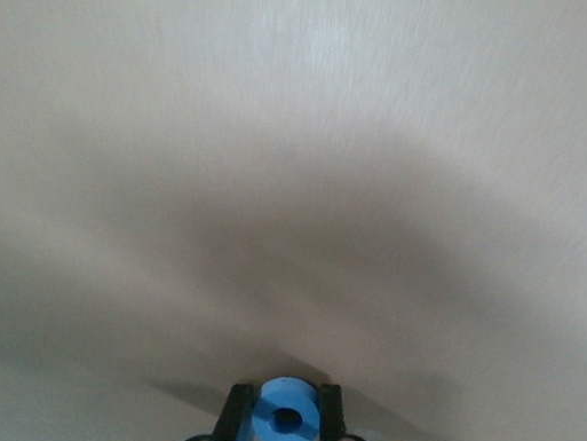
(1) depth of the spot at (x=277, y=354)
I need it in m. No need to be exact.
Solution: Around 0.16 m.
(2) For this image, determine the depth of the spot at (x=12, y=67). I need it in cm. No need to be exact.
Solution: Around 14 cm.
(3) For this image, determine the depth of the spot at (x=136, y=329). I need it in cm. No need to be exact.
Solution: Around 16 cm.
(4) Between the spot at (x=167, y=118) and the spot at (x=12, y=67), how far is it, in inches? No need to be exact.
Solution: Around 2 in.
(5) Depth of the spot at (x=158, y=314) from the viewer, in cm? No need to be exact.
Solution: Around 16 cm.
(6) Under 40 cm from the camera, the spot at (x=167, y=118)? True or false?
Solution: True.
